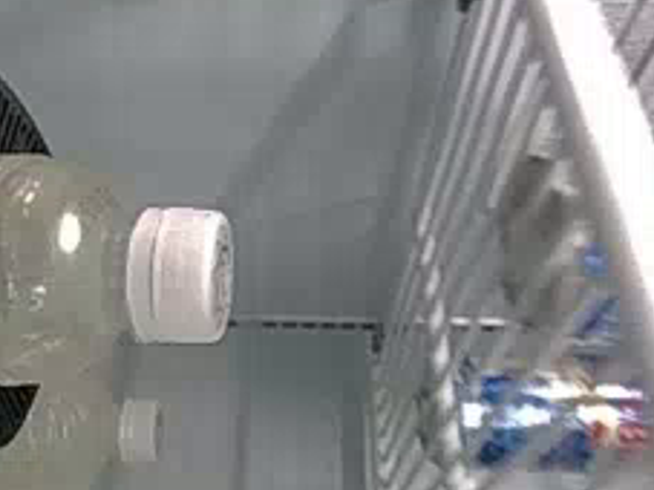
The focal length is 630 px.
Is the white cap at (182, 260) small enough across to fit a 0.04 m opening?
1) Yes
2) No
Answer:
1)
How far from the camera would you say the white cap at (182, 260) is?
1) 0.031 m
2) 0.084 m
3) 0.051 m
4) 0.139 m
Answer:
4)
